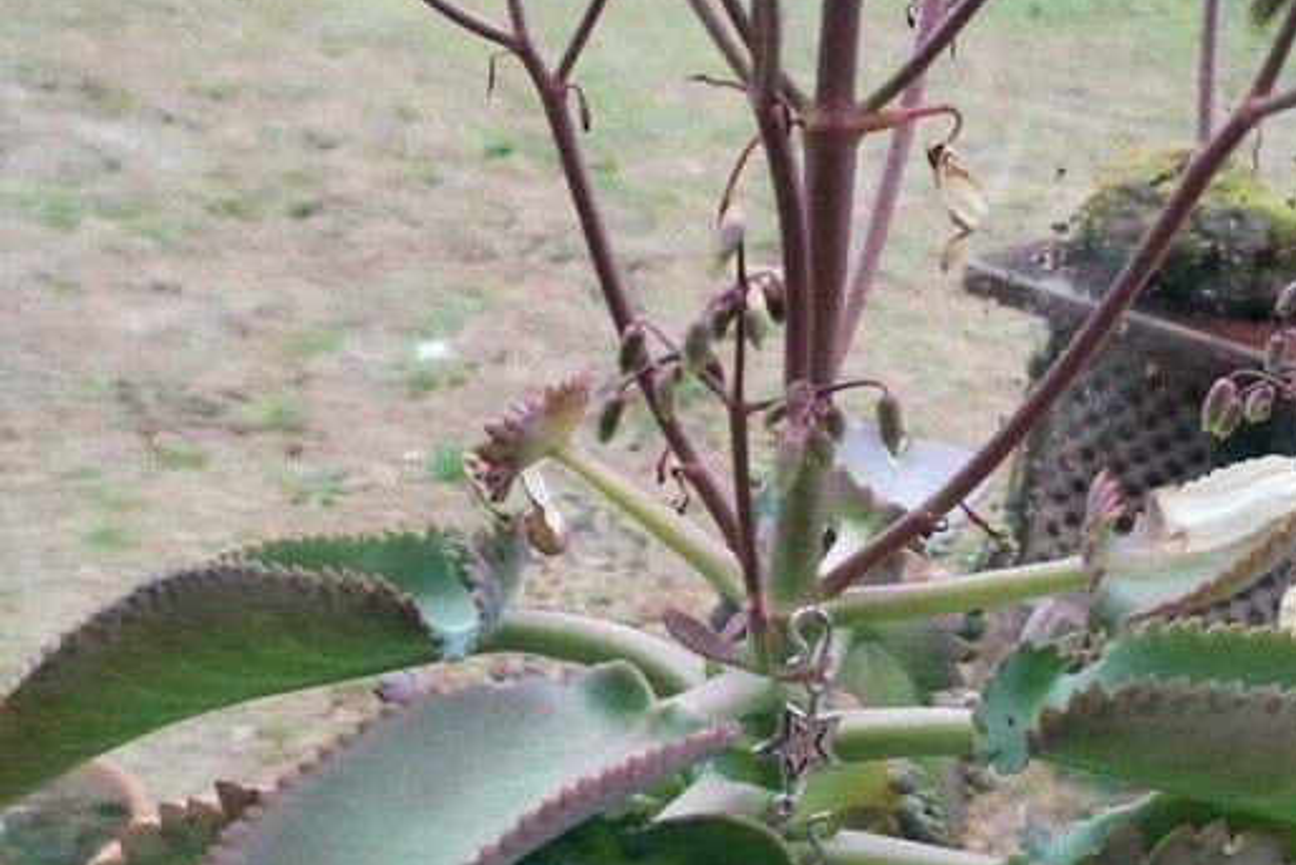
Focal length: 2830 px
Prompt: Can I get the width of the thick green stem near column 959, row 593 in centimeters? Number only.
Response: 0.6

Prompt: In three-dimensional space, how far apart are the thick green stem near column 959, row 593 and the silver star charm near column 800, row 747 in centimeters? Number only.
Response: 4.8

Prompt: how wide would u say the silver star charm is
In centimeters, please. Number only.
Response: 1.2

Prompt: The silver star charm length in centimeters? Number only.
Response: 1.7

